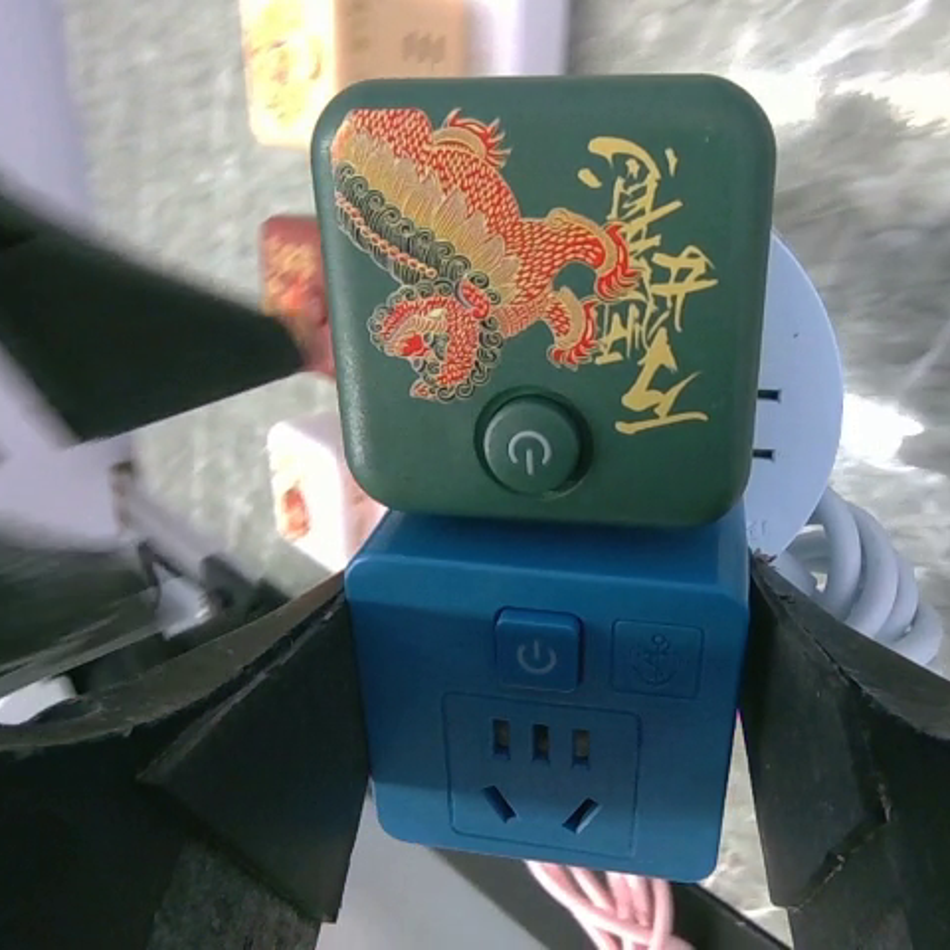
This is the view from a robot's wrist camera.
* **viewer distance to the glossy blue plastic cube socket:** 11.1 centimetres
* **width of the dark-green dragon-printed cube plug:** 5.4 centimetres
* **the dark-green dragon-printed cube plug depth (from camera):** 9.2 centimetres
